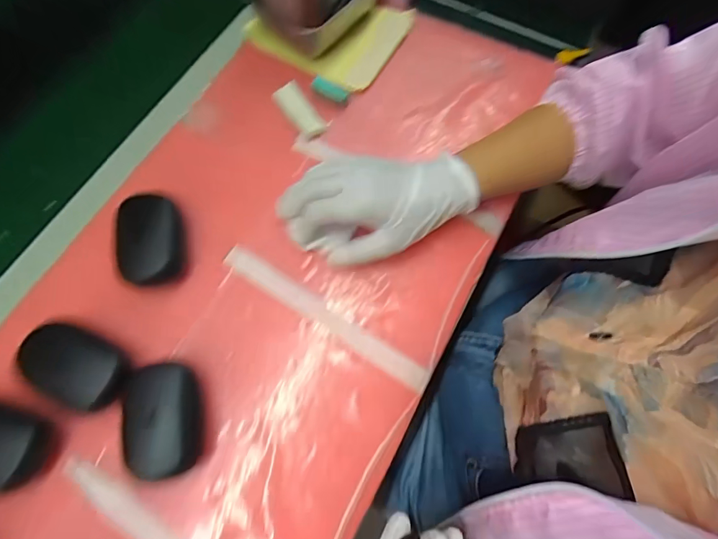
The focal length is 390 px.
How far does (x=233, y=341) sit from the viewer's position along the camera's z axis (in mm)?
329

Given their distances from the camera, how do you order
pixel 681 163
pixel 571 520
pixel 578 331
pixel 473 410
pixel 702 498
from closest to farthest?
pixel 702 498, pixel 571 520, pixel 578 331, pixel 681 163, pixel 473 410

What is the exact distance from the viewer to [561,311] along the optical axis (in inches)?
9.42

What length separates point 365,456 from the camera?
30.3 cm

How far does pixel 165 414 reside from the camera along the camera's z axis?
28.2 centimetres

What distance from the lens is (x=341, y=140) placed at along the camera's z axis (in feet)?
1.30

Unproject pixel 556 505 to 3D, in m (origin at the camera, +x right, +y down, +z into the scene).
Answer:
(0.103, 0.123, 0.203)

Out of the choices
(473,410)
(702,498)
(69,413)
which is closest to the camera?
(702,498)

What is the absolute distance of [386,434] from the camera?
309 millimetres

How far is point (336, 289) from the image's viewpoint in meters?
0.35

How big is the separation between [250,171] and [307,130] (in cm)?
7.1

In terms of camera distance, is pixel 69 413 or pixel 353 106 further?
pixel 353 106

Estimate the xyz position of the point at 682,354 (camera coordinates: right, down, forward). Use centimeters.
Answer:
(15.5, 4.1, 18.6)

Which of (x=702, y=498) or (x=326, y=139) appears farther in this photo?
(x=326, y=139)

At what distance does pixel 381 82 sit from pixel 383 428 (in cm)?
34.1

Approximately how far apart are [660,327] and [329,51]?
398mm

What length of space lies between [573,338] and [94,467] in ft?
1.15

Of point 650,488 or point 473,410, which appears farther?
point 473,410

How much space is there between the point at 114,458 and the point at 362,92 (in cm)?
40.1

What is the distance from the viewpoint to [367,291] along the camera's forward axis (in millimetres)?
345

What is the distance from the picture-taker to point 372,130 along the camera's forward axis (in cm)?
40.3

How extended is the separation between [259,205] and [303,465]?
232mm

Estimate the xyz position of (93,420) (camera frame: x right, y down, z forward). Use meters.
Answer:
(-0.210, 0.120, 0.308)
